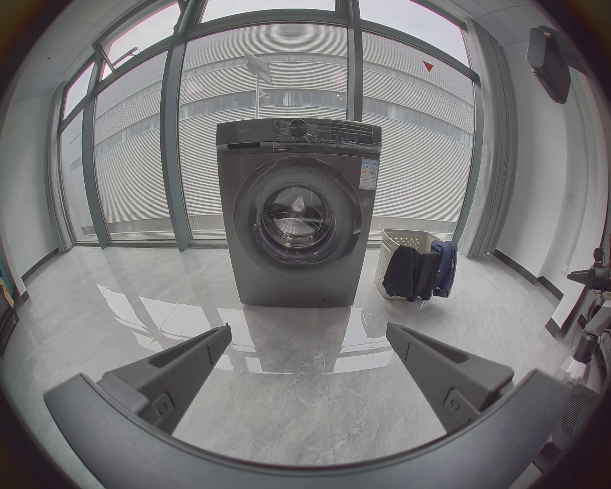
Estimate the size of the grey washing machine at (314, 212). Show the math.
True size ≈ 57.9 cm
Opposite edges: (222, 211), (372, 213)
Size in pixels = √((372 − 222)² + (213 − 211)²) = 150 px
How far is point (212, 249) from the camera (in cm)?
139.5
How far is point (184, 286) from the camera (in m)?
0.910
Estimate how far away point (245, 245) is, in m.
0.629
